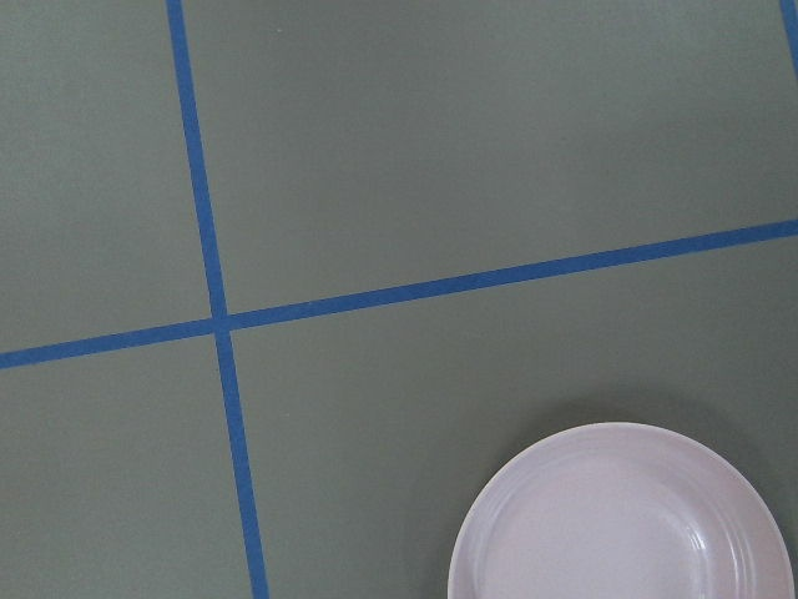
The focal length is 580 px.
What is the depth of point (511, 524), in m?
0.36
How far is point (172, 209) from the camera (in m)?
0.38
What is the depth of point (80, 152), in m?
0.39
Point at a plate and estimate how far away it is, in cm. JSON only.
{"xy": [611, 511], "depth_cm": 36.1}
